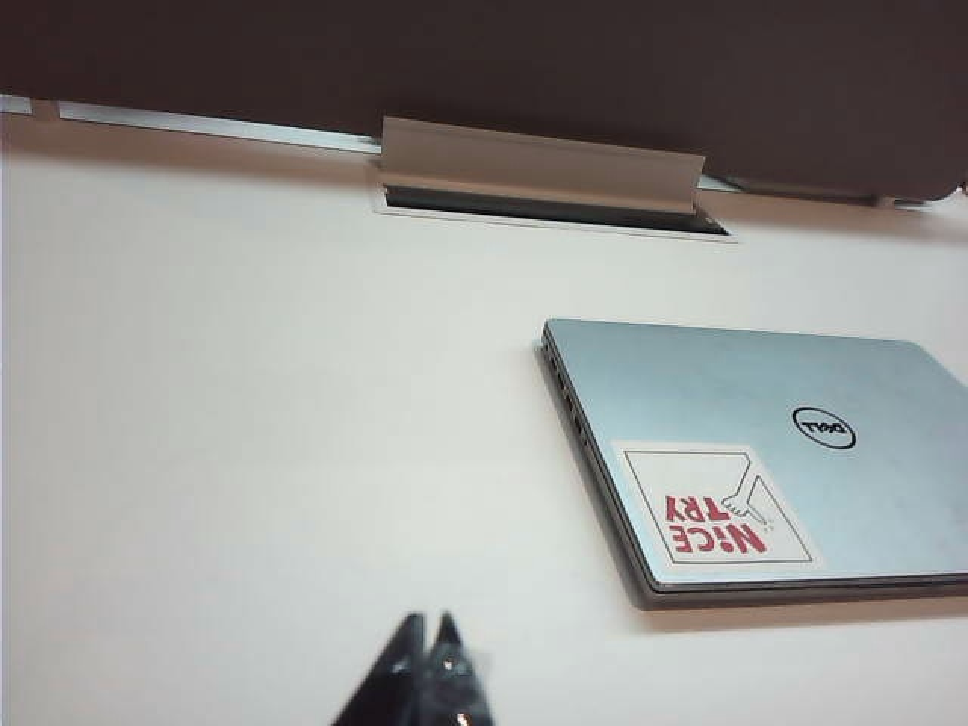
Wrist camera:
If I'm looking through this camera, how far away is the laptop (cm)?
40.0
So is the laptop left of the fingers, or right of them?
right
